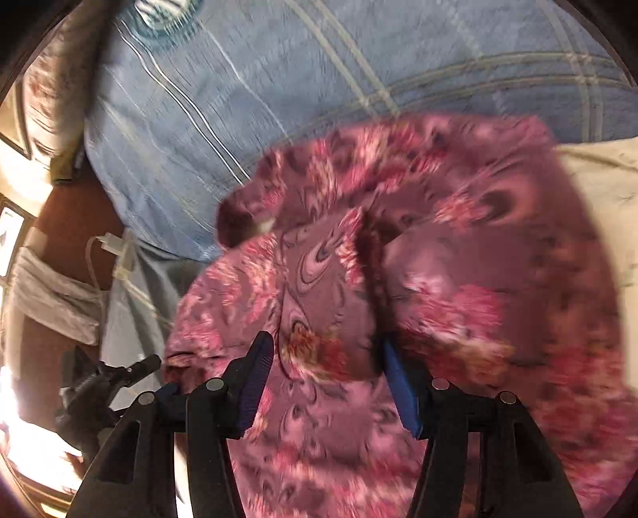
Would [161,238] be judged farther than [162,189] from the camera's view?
Yes

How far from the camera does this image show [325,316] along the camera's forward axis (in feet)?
0.355

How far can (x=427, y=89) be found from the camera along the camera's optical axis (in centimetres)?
8.7

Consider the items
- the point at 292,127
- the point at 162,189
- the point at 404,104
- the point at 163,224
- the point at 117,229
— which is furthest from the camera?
the point at 117,229

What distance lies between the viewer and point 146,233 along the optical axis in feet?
1.101

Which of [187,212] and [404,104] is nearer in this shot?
[404,104]

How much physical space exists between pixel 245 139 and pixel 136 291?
36.6 centimetres

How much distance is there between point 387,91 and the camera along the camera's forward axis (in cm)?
9.7

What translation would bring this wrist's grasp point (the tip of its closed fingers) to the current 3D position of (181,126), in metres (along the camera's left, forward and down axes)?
(0.127, 0.032, -0.164)

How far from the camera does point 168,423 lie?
0.056 m

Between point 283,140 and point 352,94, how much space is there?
57 millimetres

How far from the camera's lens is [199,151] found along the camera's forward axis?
0.580 ft

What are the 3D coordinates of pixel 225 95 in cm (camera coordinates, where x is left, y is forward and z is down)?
(6.9, 12.8, -12.3)

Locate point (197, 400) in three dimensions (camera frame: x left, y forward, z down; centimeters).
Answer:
(3.9, 6.2, 4.0)

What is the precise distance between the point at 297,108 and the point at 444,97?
83 mm

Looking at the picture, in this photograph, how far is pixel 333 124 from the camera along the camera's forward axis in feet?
0.409

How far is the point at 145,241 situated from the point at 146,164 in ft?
0.612

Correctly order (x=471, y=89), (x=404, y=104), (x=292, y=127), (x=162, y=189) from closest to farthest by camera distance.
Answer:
(x=471, y=89) < (x=404, y=104) < (x=292, y=127) < (x=162, y=189)

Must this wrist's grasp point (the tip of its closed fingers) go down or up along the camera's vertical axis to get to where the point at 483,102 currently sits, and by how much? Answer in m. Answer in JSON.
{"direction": "up", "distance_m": 0.119}

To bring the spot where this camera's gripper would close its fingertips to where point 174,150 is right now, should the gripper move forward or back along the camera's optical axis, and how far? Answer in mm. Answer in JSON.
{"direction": "forward", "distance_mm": 57}

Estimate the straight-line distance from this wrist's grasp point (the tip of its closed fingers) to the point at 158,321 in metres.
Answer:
0.349

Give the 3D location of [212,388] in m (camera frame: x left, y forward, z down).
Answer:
(0.037, 0.070, 0.039)

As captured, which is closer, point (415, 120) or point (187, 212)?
point (415, 120)

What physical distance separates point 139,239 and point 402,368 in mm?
481

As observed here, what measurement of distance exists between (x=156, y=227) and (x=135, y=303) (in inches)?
5.84

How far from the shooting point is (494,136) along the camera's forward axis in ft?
0.218

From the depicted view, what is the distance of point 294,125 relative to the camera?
0.133 m
